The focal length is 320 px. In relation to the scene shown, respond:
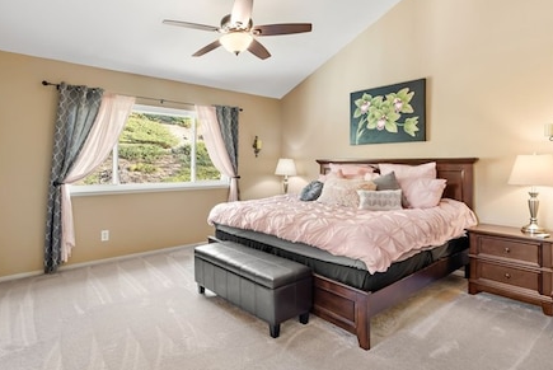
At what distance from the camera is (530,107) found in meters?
3.46

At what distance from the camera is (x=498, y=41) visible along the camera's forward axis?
3573mm

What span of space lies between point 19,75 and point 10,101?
300mm

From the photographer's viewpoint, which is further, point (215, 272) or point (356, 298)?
point (215, 272)

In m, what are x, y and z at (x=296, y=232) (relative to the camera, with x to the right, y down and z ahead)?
(0.14, 0.37, 2.71)

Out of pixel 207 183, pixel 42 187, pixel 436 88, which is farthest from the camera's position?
pixel 207 183

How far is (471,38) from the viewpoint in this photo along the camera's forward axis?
374 centimetres

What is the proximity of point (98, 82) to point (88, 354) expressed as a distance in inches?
120

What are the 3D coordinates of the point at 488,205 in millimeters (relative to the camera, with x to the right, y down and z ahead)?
(2206, 189, 3797)

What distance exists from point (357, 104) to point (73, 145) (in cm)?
377

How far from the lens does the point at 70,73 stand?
347 cm

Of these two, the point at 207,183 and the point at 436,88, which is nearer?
the point at 436,88

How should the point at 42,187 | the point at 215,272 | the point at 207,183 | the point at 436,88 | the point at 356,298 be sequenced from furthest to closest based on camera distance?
the point at 207,183
the point at 436,88
the point at 42,187
the point at 215,272
the point at 356,298

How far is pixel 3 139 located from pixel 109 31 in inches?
64.2

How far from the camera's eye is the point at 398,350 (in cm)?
236

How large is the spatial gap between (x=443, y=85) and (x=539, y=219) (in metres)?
1.67

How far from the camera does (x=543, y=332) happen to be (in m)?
2.71

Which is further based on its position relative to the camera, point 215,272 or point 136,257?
point 136,257

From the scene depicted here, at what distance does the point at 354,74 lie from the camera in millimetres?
4748

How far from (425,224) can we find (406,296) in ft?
2.07

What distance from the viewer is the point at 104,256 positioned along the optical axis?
3909mm

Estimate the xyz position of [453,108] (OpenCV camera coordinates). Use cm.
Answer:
(198, -90, 397)

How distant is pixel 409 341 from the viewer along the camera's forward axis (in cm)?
248
